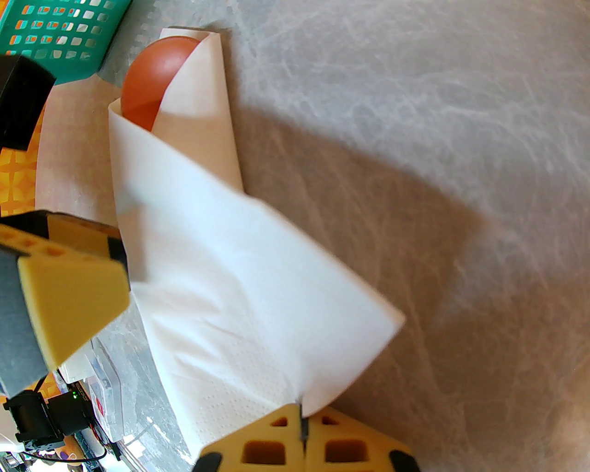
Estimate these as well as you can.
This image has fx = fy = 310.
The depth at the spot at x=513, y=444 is 2.2in.
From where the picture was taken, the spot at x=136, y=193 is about 3.9in away.
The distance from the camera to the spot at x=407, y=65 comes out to 2.4in.
